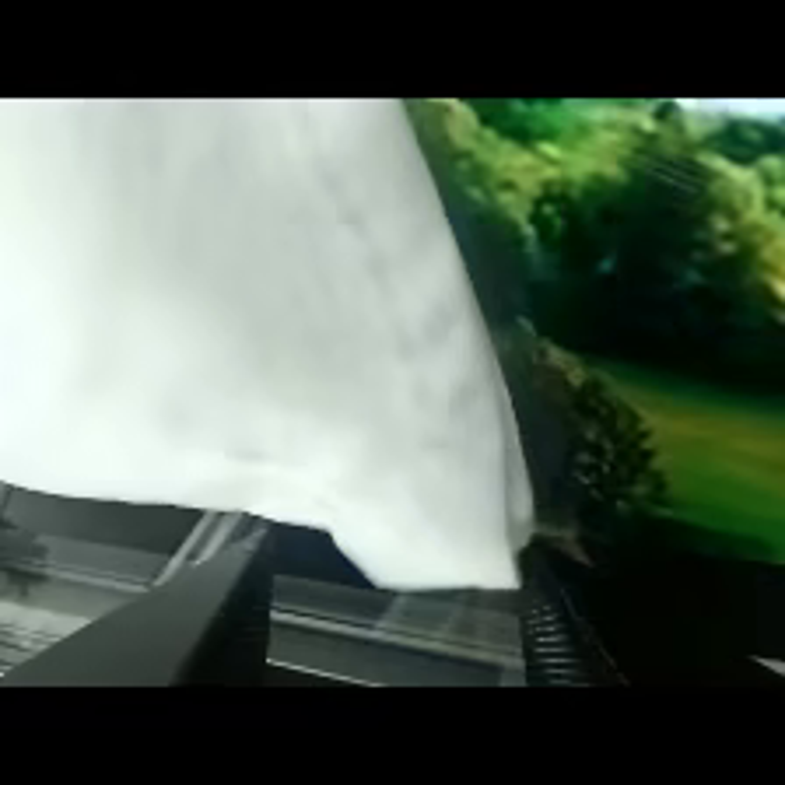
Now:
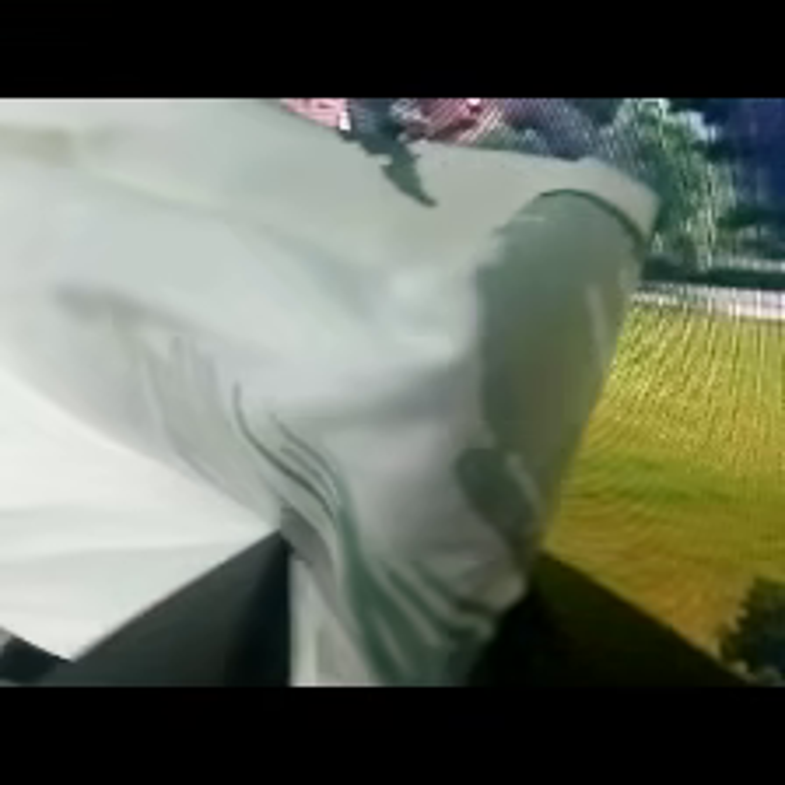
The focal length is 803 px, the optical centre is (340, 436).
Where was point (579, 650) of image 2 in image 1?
on the gripper
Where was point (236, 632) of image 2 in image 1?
on the gripper
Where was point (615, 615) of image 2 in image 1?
on the gripper
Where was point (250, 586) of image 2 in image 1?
on the gripper
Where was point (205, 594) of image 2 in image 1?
on the gripper
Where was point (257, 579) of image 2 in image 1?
on the gripper
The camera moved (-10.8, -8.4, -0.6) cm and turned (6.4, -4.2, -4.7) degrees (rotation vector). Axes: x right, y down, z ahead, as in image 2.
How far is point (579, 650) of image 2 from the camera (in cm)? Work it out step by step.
Same point in image 1: it moves with the camera, so can't triangulate
Estimated depth ≈ 11.8 cm
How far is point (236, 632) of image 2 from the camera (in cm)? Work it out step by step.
Same point in image 1: it moves with the camera, so can't triangulate
Estimated depth ≈ 12.4 cm
